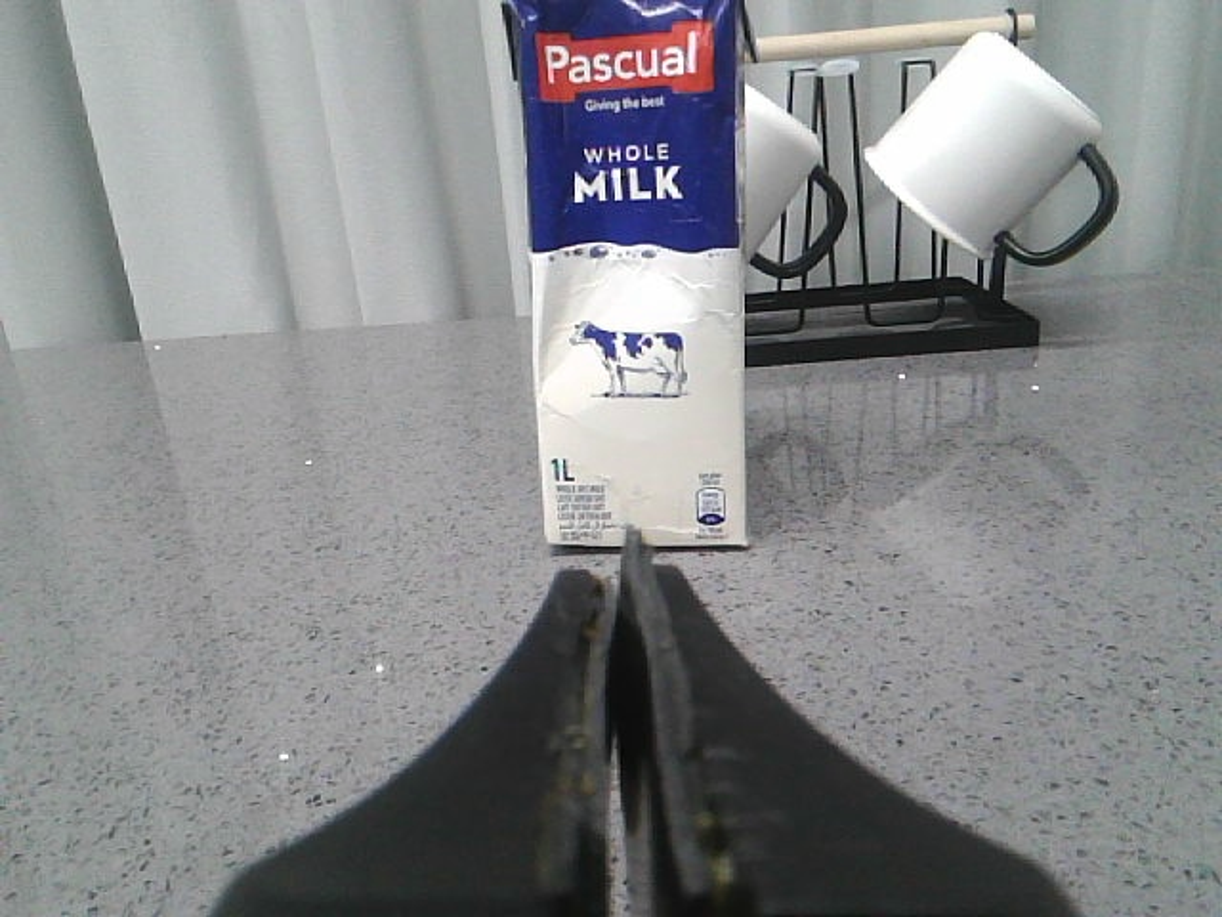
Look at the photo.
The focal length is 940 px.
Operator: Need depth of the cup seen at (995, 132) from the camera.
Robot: Maybe 0.485 m.
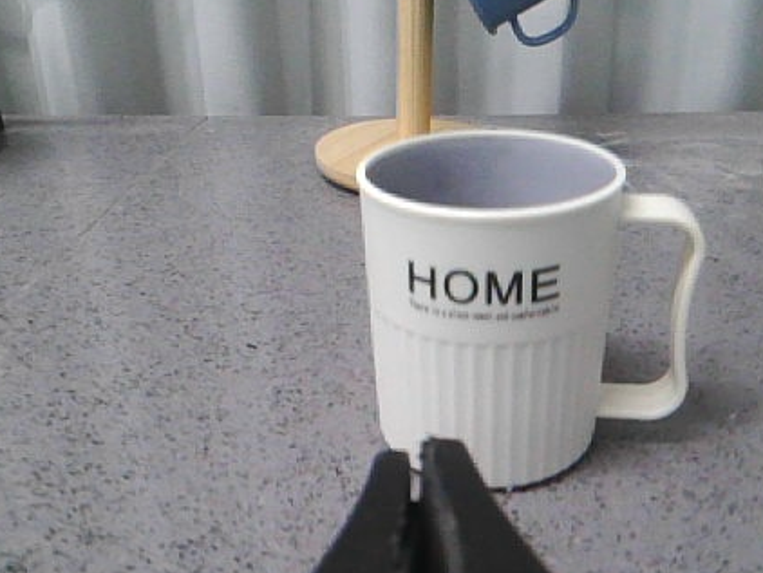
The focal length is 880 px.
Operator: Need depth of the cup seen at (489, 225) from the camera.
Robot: Maybe 0.232 m.
